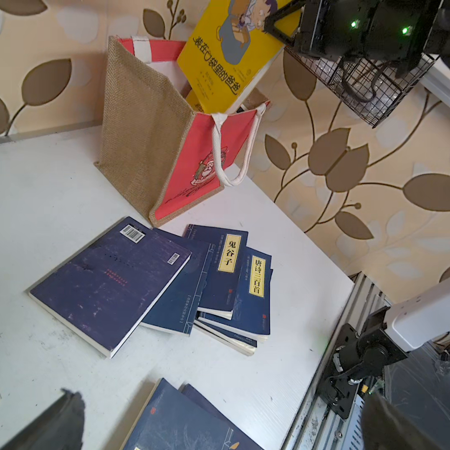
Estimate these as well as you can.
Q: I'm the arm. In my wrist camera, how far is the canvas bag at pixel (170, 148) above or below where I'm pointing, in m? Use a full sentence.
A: To line the gripper up with the canvas bag in its own frame, it must move 0.018 meters up.
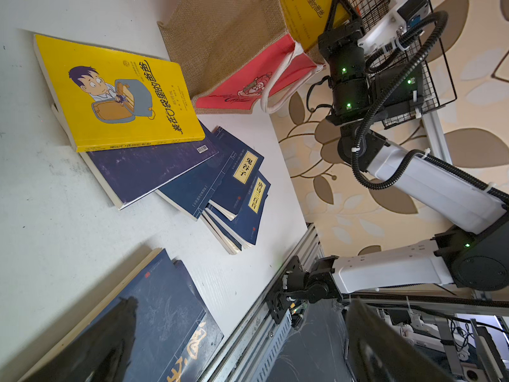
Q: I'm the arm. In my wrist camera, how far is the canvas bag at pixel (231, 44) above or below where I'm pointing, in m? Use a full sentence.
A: To line the gripper up with the canvas bag in its own frame, it must move 0.135 meters up.
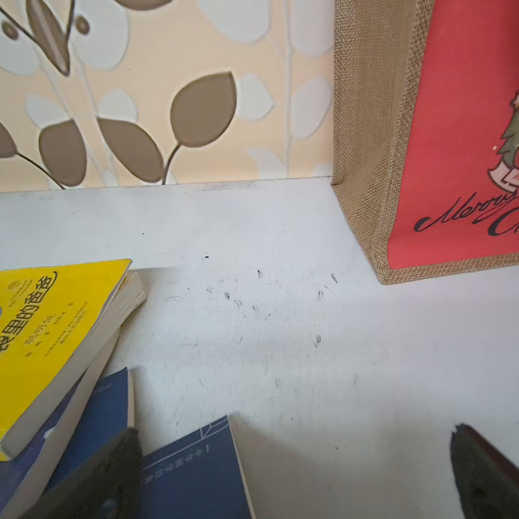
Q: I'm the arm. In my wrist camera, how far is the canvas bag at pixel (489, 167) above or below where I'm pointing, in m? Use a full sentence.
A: To line the gripper up with the canvas bag in its own frame, it must move 0.049 meters up.
